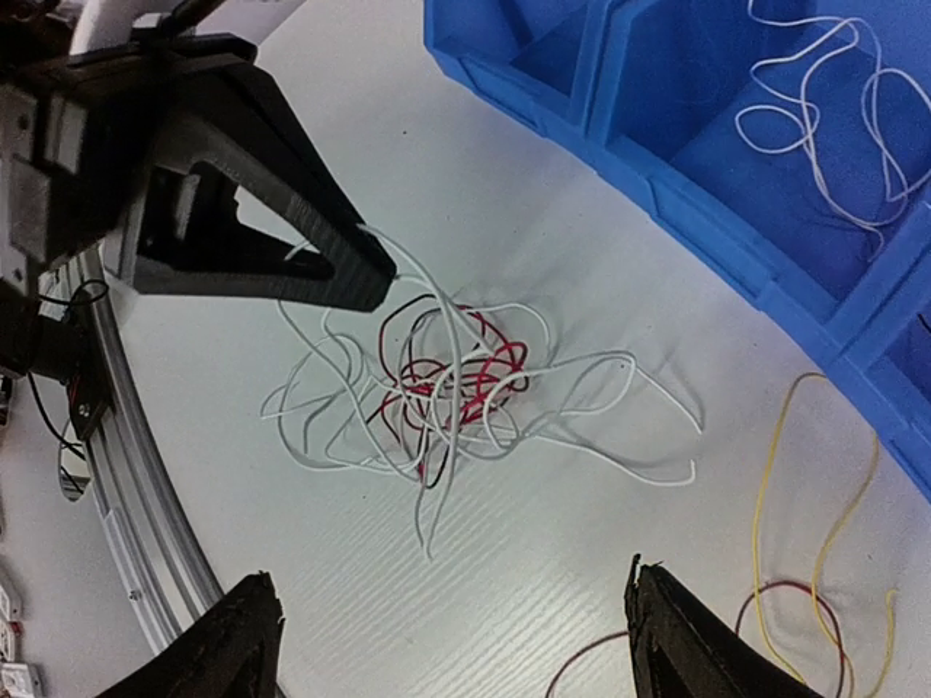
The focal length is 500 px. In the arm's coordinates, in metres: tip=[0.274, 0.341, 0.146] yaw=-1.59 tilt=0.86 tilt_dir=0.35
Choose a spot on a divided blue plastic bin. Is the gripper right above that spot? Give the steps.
Divided blue plastic bin: at (637, 86)
Where the gripper would land: (576, 547)
Error right in the image ≈ 0.064 m
Error up in the image ≈ 0.196 m
Image right, in the arm's axes = (cos(yaw), sin(yaw)) = (cos(-1.59), sin(-1.59)) = (-0.019, -1.000)
Image up, in the arm's axes = (-sin(yaw), cos(yaw)) = (1.000, -0.019)
Move = error right × image right + error up × image up = 0.064 × (-0.019, -1.000) + 0.196 × (1.000, -0.019) = (0.195, -0.068) m
New position = tip + move = (0.274, 0.341) + (0.195, -0.068) = (0.469, 0.273) m
Distance to move = √(0.195² + (-0.068)²) = 0.207 m
Lined up (within 0.02 m)? 0.207 ≥ 0.02, so no
